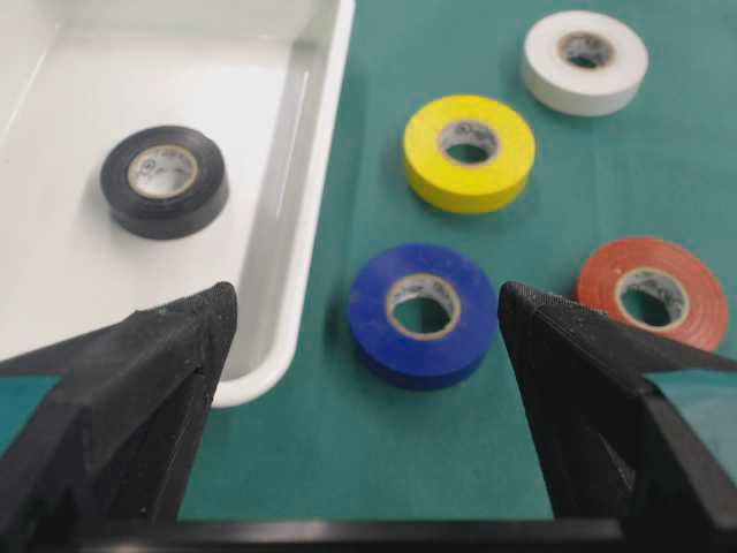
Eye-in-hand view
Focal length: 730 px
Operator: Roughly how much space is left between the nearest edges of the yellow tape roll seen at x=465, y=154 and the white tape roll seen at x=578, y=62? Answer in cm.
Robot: 3.3
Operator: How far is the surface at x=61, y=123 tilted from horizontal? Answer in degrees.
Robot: 1
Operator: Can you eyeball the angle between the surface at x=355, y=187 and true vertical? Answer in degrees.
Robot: 90
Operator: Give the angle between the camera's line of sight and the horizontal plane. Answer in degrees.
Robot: 59
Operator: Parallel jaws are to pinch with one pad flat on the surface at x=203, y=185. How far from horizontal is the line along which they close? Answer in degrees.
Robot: 85
